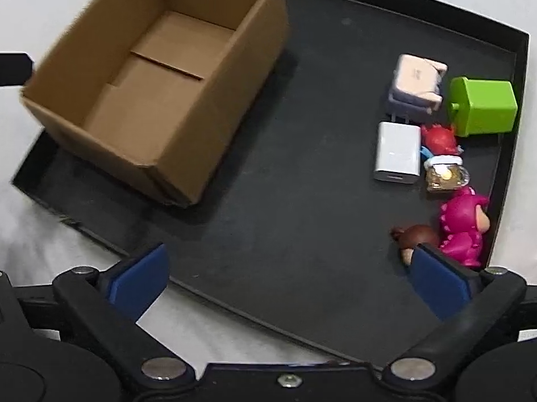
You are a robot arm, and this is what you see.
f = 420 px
(1) The empty cardboard box seen at (165, 71) stays where it is. Does the pink doll seen at (462, 225) need to be moved left or right to reach it?
(a) left (b) right
Solution: a
(2) Does the black tray seen at (321, 201) appear to the left or to the right of the purple-and-beige toy seen at (416, 82) in the frame?
(a) left (b) right
Solution: a
(3) Should the gold trinket seen at (446, 174) be moved right or left so that it lands in the horizontal middle of the photo?
(a) right (b) left
Solution: b
(4) The green cube seen at (484, 106) stays put; if you carried the white charger seen at (397, 152) there, would you move it right or left across the image?
(a) right (b) left
Solution: a
(5) With the gripper camera view in mind, would the white charger seen at (397, 152) be wider than 2 cm?
(a) Yes (b) No
Solution: a
(6) Compared to the black tray seen at (321, 201), which way vertically is the purple-and-beige toy seen at (416, 82) in the image, down or up?
(a) up (b) down
Solution: a
(7) If someone slid the white charger seen at (397, 152) over to the pink doll seen at (462, 225), would it travel up or down in the frame?
(a) up (b) down
Solution: b
(8) With the empty cardboard box seen at (165, 71) as the reference, is the pink doll seen at (462, 225) down or up on screen?
(a) down (b) up
Solution: a
